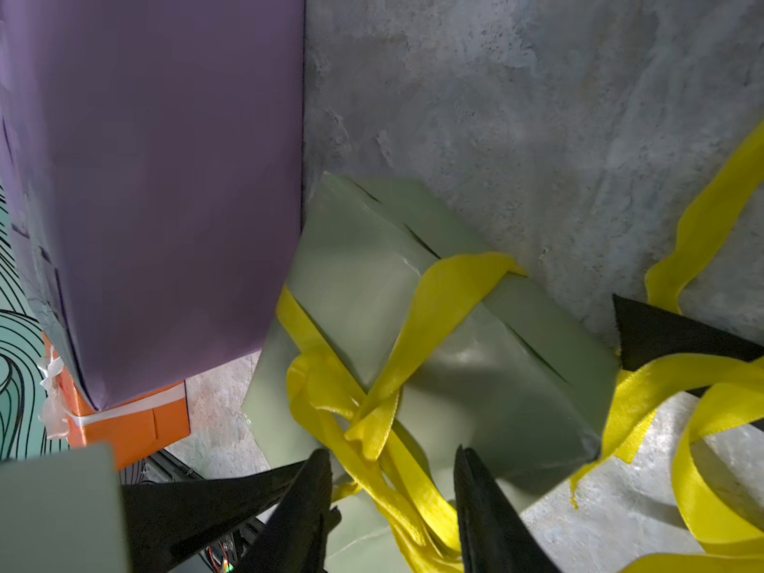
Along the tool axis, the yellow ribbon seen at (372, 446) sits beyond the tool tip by 0.7in.
